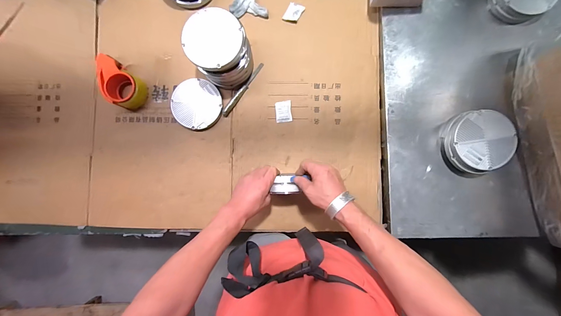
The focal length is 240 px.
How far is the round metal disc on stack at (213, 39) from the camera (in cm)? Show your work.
Endpoints: (213, 6), (213, 71)
Physical span ≈ 14.8 cm
Span in the image = 71 - 6 = 65 px
Distance = focal length × physical span / span in the image = 240 × 14.8 / 65 = 54.6 cm
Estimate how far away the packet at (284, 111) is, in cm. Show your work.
Endpoints: (283, 100), (283, 122)
Physical span ≈ 6.0 cm
Span in the image = 122 - 100 = 22 px
Distance = focal length × physical span / span in the image = 240 × 6.0 / 22 = 65.5 cm
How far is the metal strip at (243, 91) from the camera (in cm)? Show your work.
Endpoints: (262, 63), (222, 116)
Physical span ≈ 18.3 cm
Span in the image = √((262 - 222)² + (116 - 63)²) = 66 px
Distance = focal length × physical span / span in the image = 240 × 18.3 / 66 = 66.5 cm
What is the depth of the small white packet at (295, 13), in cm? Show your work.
Endpoints: (299, 4), (288, 21)
Physical span ≈ 5.7 cm
Span in the image = √((299 - 288)² + (21 - 4)²) = 20 px
Distance = focal length × physical span / span in the image = 240 × 5.7 / 20 = 68.4 cm
